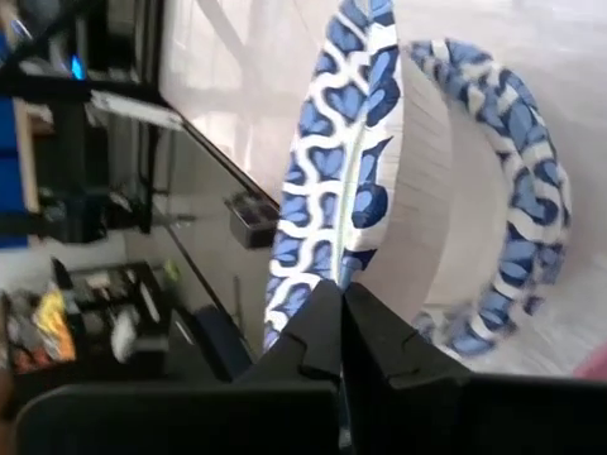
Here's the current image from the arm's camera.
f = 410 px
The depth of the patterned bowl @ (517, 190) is 0.177m.
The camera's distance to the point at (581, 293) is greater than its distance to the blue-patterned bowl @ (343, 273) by 0.099m.
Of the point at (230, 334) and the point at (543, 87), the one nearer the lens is the point at (543, 87).
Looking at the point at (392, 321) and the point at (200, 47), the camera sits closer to the point at (392, 321).
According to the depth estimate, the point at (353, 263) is 0.100m from the camera.
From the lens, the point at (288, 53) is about 0.384m away.
